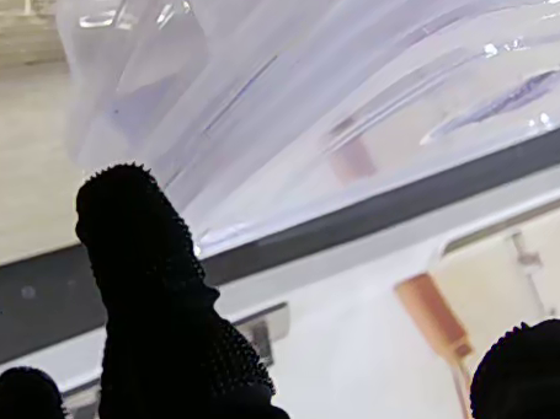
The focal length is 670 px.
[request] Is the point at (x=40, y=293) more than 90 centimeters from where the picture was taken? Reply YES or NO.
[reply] NO.
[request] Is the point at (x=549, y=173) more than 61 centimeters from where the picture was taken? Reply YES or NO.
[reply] YES.
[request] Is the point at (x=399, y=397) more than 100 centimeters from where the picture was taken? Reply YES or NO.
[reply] NO.
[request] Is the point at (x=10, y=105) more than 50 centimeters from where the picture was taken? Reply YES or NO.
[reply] NO.
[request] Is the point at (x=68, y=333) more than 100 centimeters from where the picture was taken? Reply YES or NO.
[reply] NO.
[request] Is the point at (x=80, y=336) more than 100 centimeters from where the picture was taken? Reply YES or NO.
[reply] NO.
